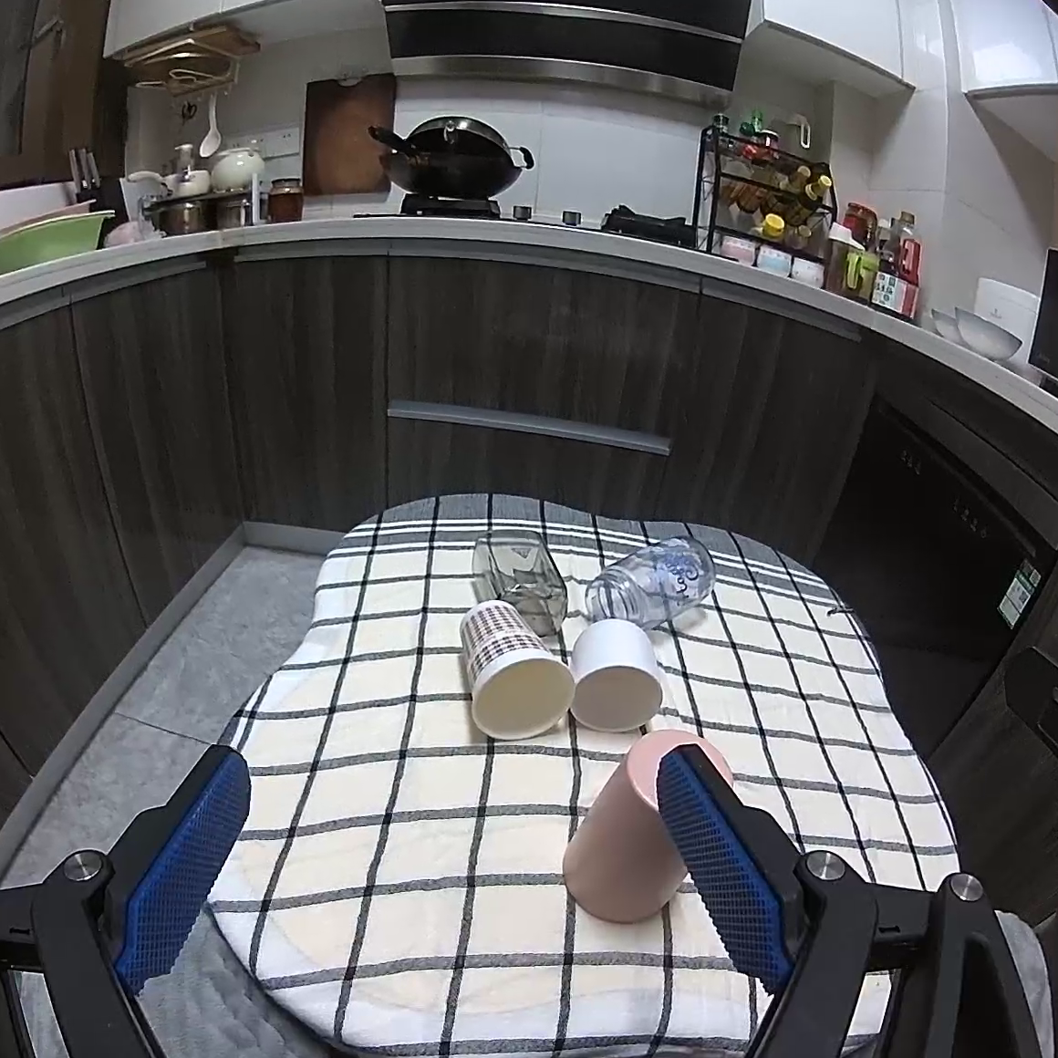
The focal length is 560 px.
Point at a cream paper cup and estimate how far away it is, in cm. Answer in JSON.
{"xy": [523, 689], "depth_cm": 37.3}
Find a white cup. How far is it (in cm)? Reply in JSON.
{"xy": [614, 665], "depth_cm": 37.0}
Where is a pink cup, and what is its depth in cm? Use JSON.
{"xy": [624, 866], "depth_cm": 25.5}
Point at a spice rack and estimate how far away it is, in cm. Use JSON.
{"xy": [741, 183], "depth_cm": 97.5}
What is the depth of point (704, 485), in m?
1.090
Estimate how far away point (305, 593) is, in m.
1.305
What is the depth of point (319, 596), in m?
0.515
